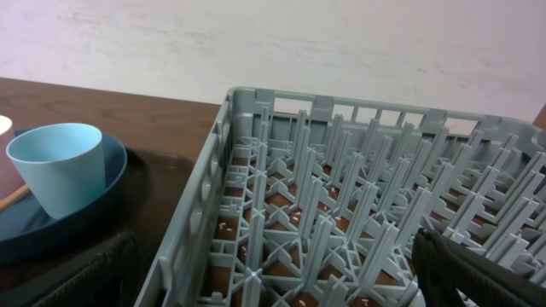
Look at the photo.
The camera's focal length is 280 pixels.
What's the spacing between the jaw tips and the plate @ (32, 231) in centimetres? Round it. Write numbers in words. Twenty-three centimetres.
